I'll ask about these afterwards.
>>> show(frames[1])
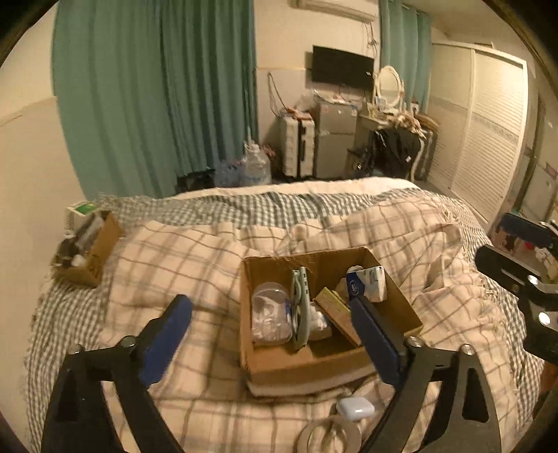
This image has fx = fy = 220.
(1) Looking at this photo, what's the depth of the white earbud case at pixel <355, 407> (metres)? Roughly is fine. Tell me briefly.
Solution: 0.20 m, roughly.
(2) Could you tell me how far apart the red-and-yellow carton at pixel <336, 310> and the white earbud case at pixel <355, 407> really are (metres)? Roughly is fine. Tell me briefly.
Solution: Roughly 0.15 m.
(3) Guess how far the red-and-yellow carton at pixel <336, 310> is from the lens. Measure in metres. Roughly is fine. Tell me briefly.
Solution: Around 0.29 m.
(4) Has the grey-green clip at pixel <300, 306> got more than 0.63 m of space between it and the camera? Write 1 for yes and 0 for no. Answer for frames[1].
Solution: 0
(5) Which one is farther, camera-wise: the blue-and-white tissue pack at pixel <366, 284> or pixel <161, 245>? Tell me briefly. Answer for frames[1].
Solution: Pixel <161, 245>, by depth.
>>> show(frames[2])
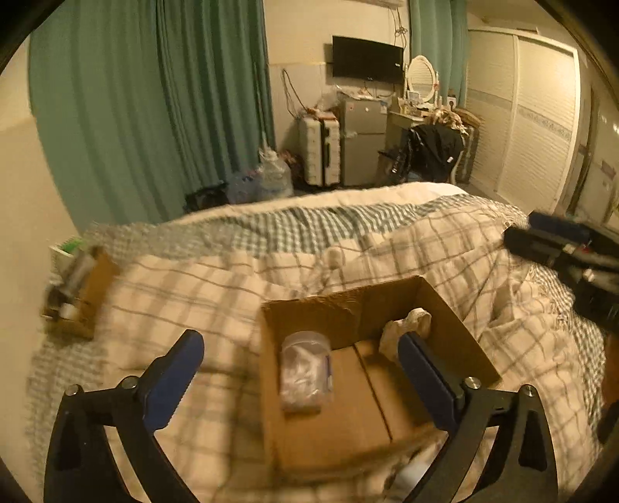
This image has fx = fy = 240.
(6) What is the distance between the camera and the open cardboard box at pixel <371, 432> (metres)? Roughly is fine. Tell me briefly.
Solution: Roughly 0.22 m from the viewpoint.
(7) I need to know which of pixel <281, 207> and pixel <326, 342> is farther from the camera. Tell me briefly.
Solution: Pixel <281, 207>.
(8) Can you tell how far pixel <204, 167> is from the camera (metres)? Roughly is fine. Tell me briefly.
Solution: Close to 2.07 m.
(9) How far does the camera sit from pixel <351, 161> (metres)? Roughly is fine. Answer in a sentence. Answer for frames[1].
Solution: The depth is 1.65 m.
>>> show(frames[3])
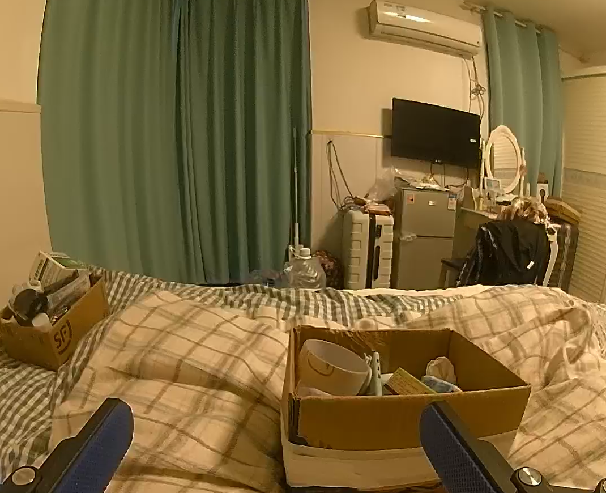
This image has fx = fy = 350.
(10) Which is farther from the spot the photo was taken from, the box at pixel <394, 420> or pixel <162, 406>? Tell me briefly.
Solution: pixel <162, 406>
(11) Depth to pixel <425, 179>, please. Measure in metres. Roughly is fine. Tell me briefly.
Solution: Close to 2.40 m.
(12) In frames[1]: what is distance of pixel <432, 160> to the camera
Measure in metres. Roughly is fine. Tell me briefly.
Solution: Roughly 2.06 m.
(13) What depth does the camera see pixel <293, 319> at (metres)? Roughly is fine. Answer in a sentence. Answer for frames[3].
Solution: It's about 0.57 m away.
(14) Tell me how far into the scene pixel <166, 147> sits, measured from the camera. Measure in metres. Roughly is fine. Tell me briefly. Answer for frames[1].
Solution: Around 1.80 m.
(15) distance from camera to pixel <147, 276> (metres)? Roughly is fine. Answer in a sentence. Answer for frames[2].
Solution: Its depth is about 0.34 m.
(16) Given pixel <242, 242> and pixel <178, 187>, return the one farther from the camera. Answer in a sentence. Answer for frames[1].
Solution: Pixel <178, 187> is farther.
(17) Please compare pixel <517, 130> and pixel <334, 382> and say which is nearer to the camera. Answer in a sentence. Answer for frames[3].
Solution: That would be pixel <334, 382>.
